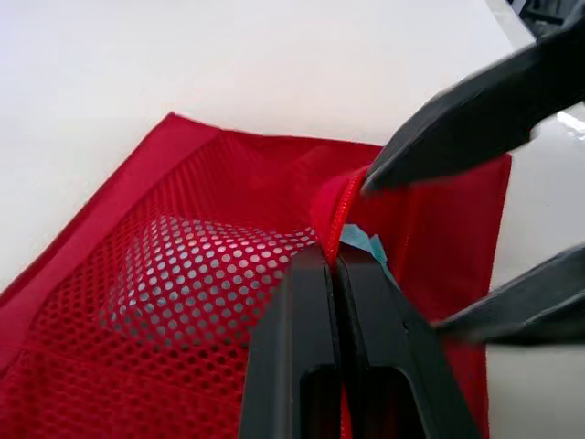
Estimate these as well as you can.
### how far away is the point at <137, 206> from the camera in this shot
162 millimeters

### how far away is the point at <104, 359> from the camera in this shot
105 millimeters

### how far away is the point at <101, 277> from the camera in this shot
125 millimeters

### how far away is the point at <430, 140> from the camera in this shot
106 millimeters

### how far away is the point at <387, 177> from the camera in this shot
107 millimeters

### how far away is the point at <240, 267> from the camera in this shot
112 millimeters

